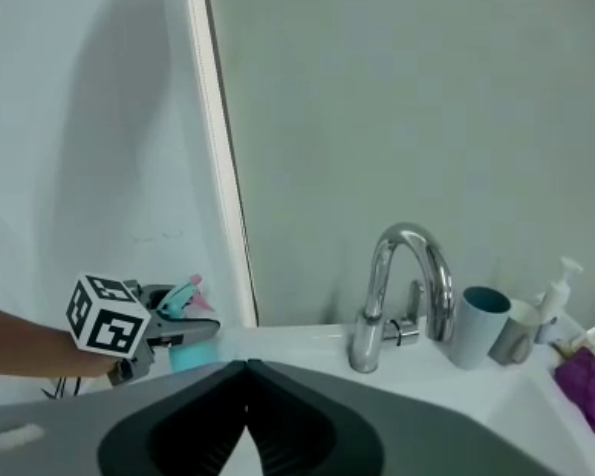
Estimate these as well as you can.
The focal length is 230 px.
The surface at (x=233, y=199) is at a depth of 47.5 cm.
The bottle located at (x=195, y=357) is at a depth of 30.3 cm.
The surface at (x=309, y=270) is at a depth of 55.0 cm.
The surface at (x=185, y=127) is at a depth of 33.3 cm.
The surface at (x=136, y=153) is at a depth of 34.1 cm.
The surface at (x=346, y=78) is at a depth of 42.3 cm.
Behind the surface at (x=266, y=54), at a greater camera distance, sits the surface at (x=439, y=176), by 7.6 cm.
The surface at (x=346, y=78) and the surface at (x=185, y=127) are 32.6 cm apart.
